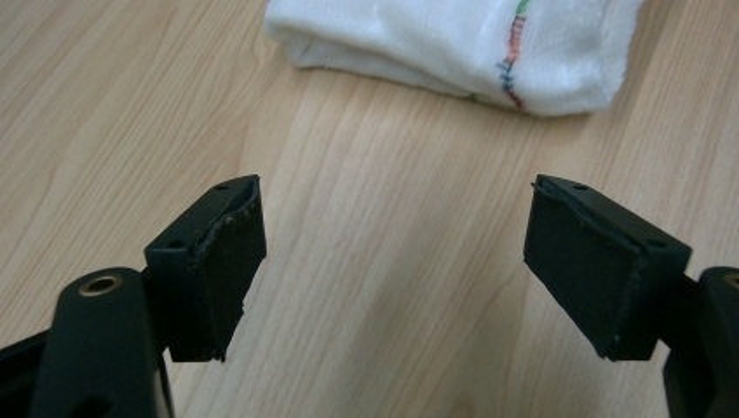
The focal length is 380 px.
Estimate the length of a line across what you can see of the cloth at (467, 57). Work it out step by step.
Physical span: about 13.8 cm
Edge pixels: (288, 57), (626, 57)
Span in pixels = 626 - 288 = 338 px
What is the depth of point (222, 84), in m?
0.19
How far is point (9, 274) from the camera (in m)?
0.18
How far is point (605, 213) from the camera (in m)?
0.07
